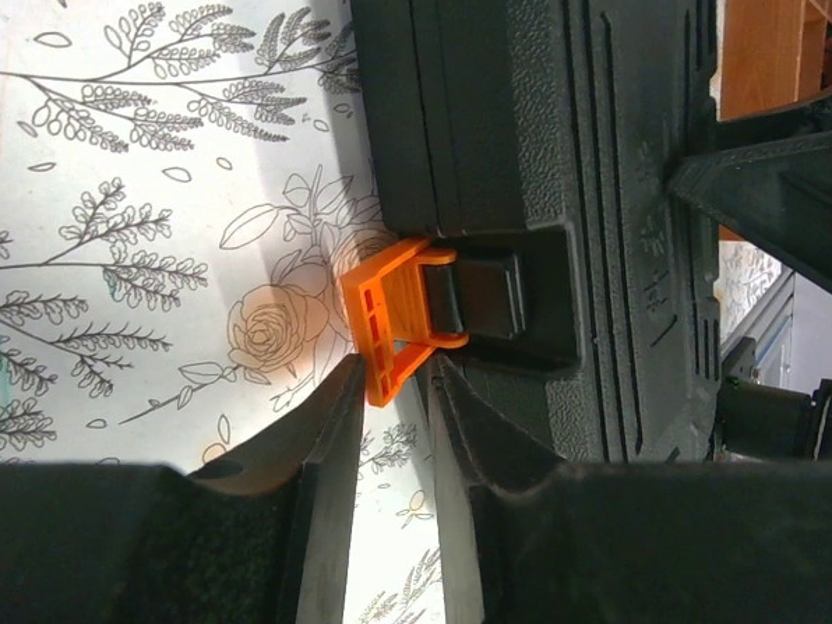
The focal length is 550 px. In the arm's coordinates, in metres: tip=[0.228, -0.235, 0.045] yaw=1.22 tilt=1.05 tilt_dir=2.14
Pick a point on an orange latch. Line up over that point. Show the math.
Orange latch: at (397, 278)
Where the gripper would land: (382, 361)
Error right in the image ≈ 0.014 m
Error up in the image ≈ 0.022 m
Image right, in the arm's axes = (cos(yaw), sin(yaw)) = (cos(1.22), sin(1.22)) = (0.344, 0.939)
Image up, in the arm's axes = (-sin(yaw), cos(yaw)) = (-0.939, 0.344)
Move = error right * image right + error up * image up = 0.014 * (0.344, 0.939) + 0.022 * (-0.939, 0.344) = (-0.016, 0.021) m
Goal = tip + move = (0.228, -0.235) + (-0.016, 0.021) = (0.212, -0.214) m
Length of the move = sqrt((-0.016)^2 + 0.021^2) = 0.026 m
Lined up already (within 0.02 m)? 0.026 >= 0.02, so no
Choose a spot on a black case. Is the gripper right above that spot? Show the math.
Black case: at (536, 83)
Where the gripper would land: (382, 361)
Error right in the image ≈ 0.016 m
Error up in the image ≈ 0.072 m
Image right, in the arm's axes = (cos(yaw), sin(yaw)) = (cos(1.22), sin(1.22)) = (0.344, 0.939)
Image up, in the arm's axes = (-sin(yaw), cos(yaw)) = (-0.939, 0.344)
Move = error right * image right + error up * image up = 0.016 * (0.344, 0.939) + 0.072 * (-0.939, 0.344) = (-0.062, 0.040) m
Goal = tip + move = (0.228, -0.235) + (-0.062, 0.040) = (0.166, -0.195) m
Length of the move = sqrt((-0.062)^2 + 0.040^2) = 0.074 m
Lined up (within 0.02 m)? 0.074 >= 0.02, so no
